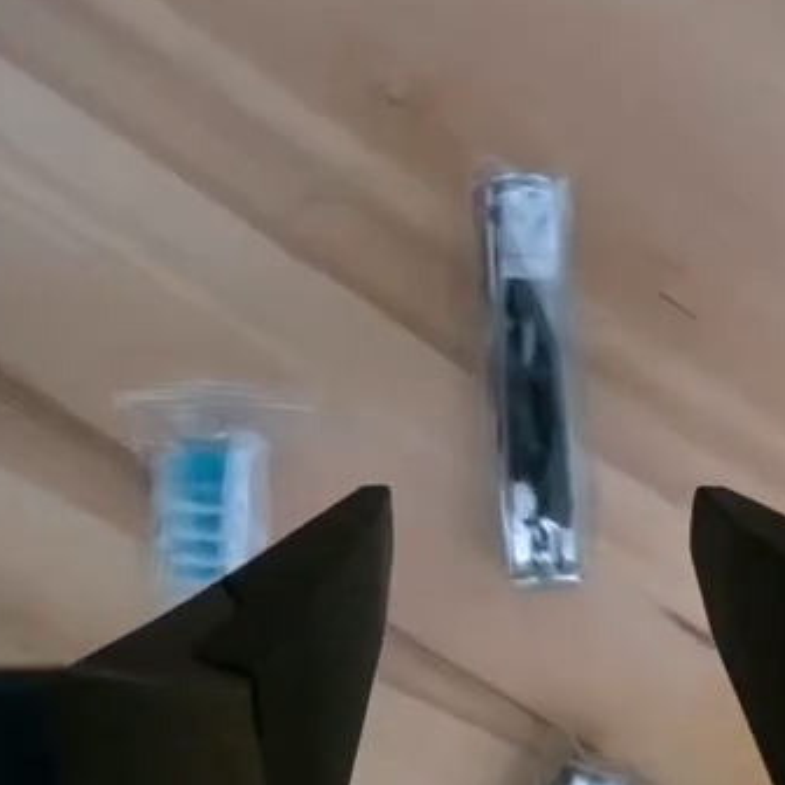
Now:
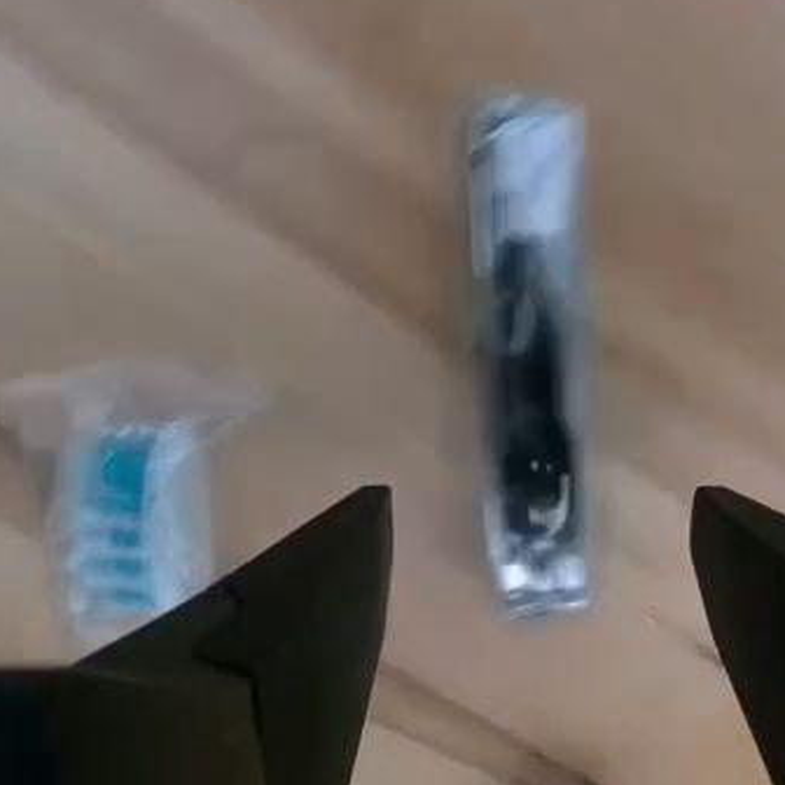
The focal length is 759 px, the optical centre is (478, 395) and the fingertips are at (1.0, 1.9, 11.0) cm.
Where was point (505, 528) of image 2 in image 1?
[510, 512]
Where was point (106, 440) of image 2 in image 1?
[192, 442]
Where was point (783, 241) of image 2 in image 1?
[736, 282]
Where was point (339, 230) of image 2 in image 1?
[382, 273]
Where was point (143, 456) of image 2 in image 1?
[223, 454]
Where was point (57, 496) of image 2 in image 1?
[153, 487]
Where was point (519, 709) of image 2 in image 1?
[521, 673]
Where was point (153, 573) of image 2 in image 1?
[229, 550]
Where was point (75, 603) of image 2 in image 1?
[165, 576]
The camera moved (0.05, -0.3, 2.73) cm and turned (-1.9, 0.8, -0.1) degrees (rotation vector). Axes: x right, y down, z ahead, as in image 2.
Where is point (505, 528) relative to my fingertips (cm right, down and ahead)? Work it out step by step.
In image 1: (510, 512)
Lens distortion: small
With the camera's turn undone = (510, 512) rotated by (1.9, -0.8, 0.1) degrees = (499, 486)
Shift in y = 486 - 528 = -42 px
Pixels from centre = 486 - 395 = 91 px
Depth = (focal length × move down - pixels from centre × move ahead) / shift = (759 × (-0.3) - 91 × 2.73) / (-42) = (-227.7 - 248.43) / (-42) = -476.13 / (-42) = 11.3 cm
Right of the camera = (x - centre x) × depth / focal length = (505 - 478) × 11.3 / 759 = 0.4 cm
Down from the camera = (y - centre y) × depth / focal length = (528 - 395) × 11.3 / 759 = 2.0 cm
Offset = (right, down, depth) - fingertips = (0.4, 2.0, 11.3) - (1.0, 1.9, 11.0) = (-0.6, 0.1, 0.3) cm
Between the fingers? yes
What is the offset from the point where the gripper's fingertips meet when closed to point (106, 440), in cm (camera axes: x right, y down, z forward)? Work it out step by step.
In image 1: (192, 442)
Lens distortion: small
With the camera's turn undone = (192, 442) rotated by (1.9, -0.8, 0.1) degrees = (180, 416)
Shift in x = 180 - 106 = 74 px
Pixels from centre = 180 - 478 = -298 px
Depth = (focal length × move right - pixels from centre × move ahead) / shift = (759 × 0.05 - (-298) × 2.73) / 74 = (37.95 - (-813.54)) / 74 = 851.49 / 74 = 11.5 cm
Right of the camera = (x - centre x) × depth / focal length = (106 - 478) × 11.5 / 759 = -5.6 cm
Down from the camera = (y - centre y) × depth / focal length = (440 - 395) × 11.5 / 759 = 0.7 cm
Offset = (right, down, depth) - fingertips = (-5.6, 0.7, 11.5) - (1.0, 1.9, 11.0) = (-6.6, -1.2, 0.5) cm
Between the fingers? no
